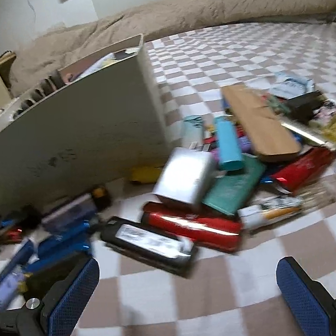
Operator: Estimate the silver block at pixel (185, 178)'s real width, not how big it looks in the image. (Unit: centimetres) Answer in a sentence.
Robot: That'd be about 3.9 centimeters.
